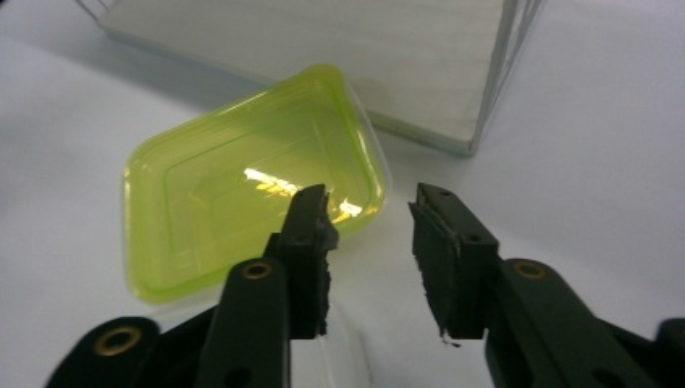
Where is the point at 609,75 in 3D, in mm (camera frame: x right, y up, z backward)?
(180, 80, -234)

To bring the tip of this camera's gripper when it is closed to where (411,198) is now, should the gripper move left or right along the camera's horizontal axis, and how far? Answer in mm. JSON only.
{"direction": "right", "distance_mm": 37}

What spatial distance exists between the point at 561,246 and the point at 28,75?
1.689 feet

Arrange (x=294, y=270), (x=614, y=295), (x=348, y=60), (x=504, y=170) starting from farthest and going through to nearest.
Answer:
(x=348, y=60)
(x=504, y=170)
(x=614, y=295)
(x=294, y=270)

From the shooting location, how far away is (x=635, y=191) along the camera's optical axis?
0.203 meters

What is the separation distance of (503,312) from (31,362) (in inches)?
12.57

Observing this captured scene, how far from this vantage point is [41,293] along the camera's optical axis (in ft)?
0.870

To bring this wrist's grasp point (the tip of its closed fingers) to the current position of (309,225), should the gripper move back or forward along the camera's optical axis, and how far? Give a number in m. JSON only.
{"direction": "back", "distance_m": 0.029}

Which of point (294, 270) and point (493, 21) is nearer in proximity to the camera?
point (294, 270)

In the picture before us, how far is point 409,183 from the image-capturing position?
235mm

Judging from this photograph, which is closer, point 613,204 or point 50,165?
point 613,204

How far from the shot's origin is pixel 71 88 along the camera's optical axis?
0.349m

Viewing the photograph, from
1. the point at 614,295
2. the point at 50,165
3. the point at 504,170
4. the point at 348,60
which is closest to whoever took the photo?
the point at 614,295

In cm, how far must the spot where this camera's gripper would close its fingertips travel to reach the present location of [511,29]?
9.8

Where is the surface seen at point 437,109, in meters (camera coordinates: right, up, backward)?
(0.064, 0.057, -0.235)

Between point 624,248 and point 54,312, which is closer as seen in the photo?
point 624,248

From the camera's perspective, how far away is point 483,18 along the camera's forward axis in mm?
255

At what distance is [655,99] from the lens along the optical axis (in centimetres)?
22.1

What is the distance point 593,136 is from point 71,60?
478mm

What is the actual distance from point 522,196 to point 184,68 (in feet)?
0.996

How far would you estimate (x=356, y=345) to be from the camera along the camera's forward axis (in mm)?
205

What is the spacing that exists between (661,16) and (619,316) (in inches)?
8.30

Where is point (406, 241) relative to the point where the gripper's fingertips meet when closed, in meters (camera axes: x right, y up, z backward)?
(0.032, -0.024, -0.109)

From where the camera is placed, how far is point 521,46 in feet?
0.833

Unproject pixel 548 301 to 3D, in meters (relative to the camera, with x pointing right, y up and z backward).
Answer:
(0.036, -0.019, -0.062)

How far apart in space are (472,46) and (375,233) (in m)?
0.150

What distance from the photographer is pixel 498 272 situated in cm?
7.3
